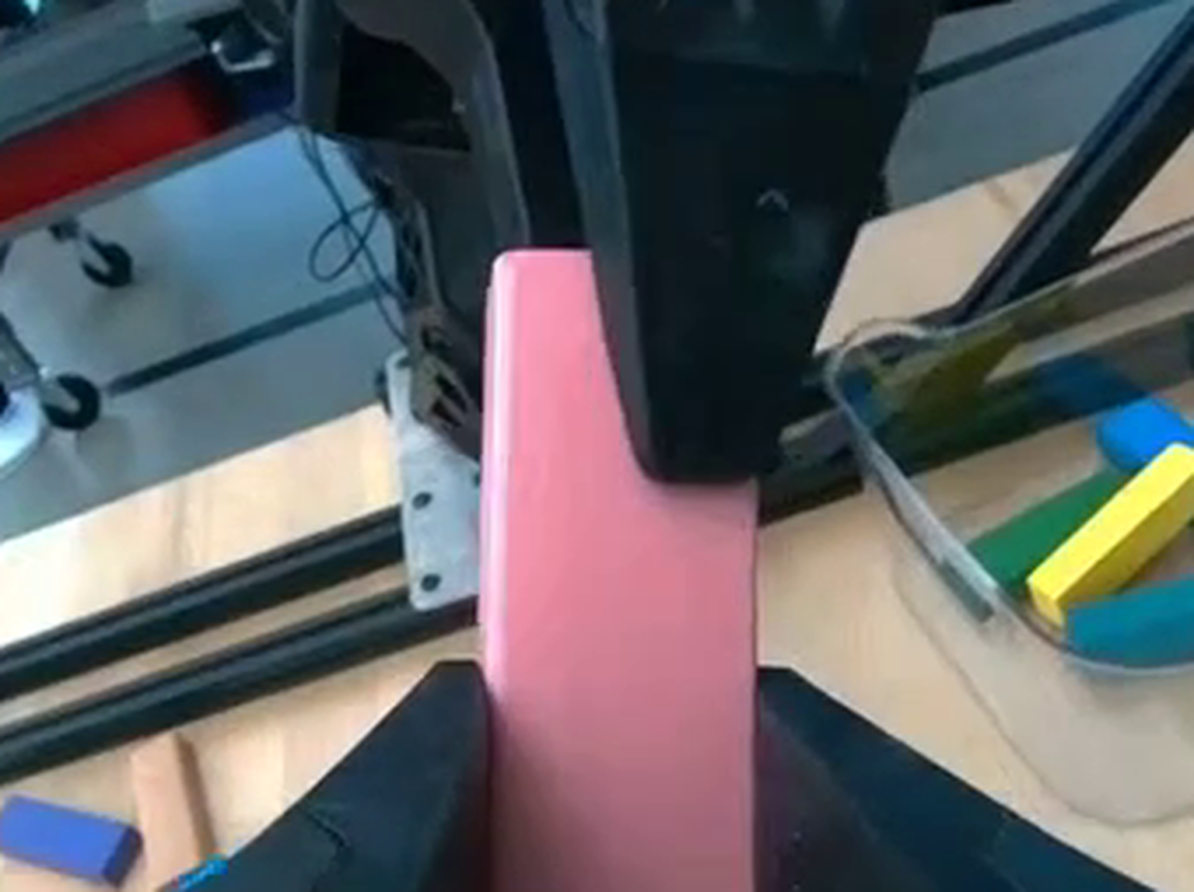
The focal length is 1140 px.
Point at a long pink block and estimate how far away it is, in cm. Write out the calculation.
Pixel: (621, 554)
Edges: (488, 676), (754, 676)
Size in the image = 754 - 488 = 266 px
Actual size ≈ 2.4 cm
Distance from the camera = focal length · actual size / size in the image = 1140 · 2.4 / 266 = 10.3 cm
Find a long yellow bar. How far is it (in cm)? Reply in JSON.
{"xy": [1111, 547], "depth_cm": 39.5}
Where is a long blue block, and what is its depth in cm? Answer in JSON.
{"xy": [54, 837], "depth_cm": 49.3}
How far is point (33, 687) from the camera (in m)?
0.577
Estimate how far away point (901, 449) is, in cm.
47.7
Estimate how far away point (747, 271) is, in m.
0.099
